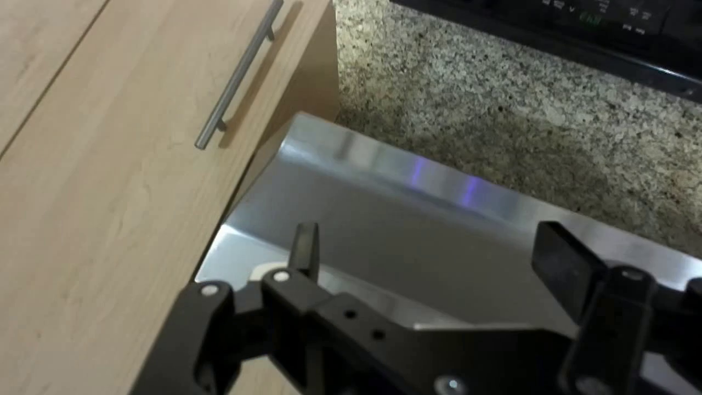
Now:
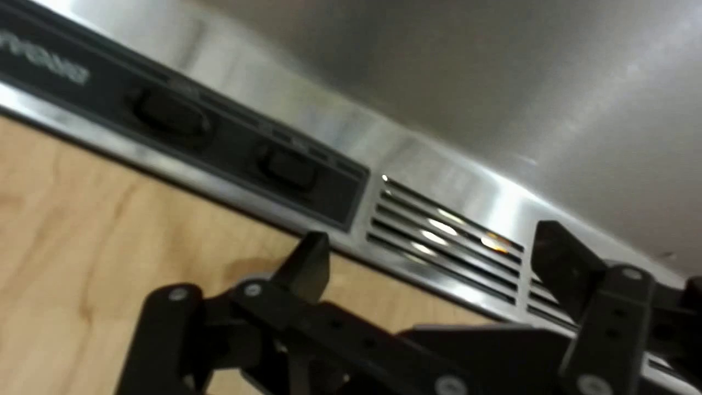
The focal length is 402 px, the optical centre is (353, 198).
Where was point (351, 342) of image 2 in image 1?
on the gripper
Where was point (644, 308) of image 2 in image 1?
on the gripper
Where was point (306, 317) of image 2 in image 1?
on the gripper
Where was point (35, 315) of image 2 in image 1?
out of view
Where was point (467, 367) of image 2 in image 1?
on the gripper
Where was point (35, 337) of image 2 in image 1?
out of view
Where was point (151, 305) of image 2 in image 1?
on the gripper
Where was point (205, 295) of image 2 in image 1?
on the gripper
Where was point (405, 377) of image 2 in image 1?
on the gripper
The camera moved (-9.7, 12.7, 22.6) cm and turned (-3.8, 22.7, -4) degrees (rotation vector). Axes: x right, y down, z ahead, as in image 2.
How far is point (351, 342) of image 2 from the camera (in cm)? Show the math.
Match in image 1: it moves with the camera, so can't triangulate
Estimated depth ≈ 8.3 cm
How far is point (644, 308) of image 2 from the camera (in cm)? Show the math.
Match in image 1: it moves with the camera, so can't triangulate
Estimated depth ≈ 9.4 cm
